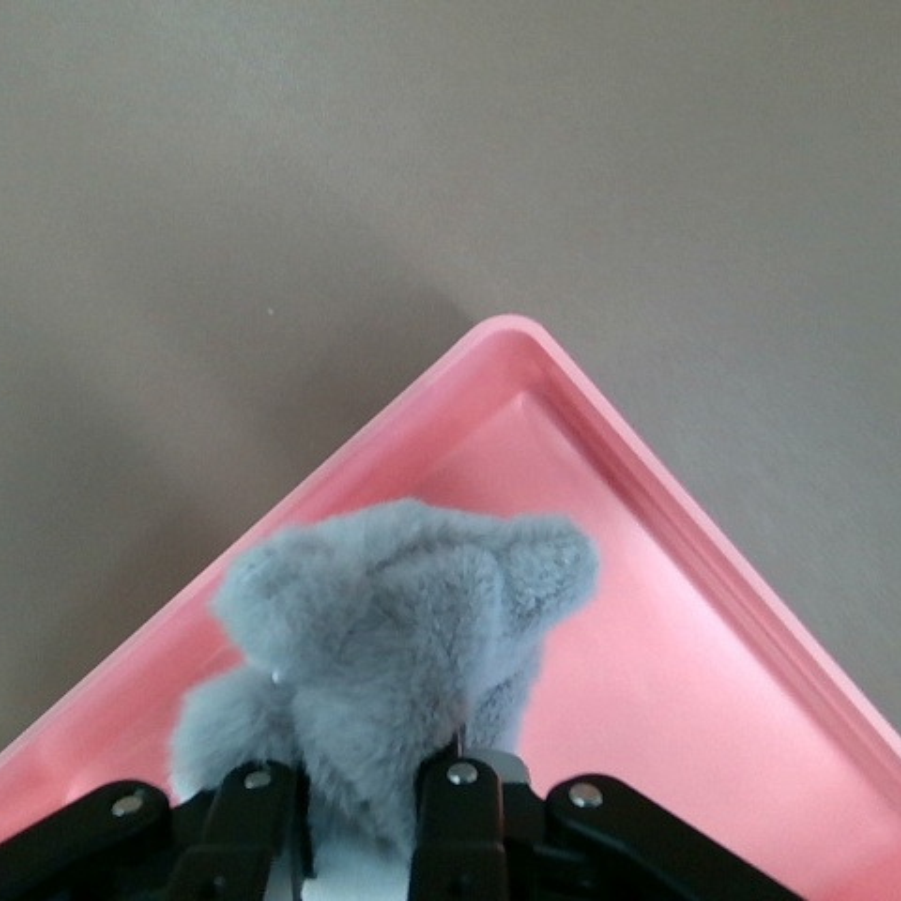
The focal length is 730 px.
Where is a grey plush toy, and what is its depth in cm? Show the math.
Position in the image: (389, 624)
Edges: (316, 839), (434, 508)
Size in pixels = √((434 − 316)² + (839 − 508)²) = 351 px
Actual size ≈ 6.8 cm
Depth = focal length × actual size ÷ size in pixels = 730 × 6.8 ÷ 351 = 14.1 cm
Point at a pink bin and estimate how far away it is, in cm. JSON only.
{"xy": [686, 686], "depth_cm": 28.2}
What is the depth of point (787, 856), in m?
0.275
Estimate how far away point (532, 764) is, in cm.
29.6
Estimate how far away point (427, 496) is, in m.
0.304
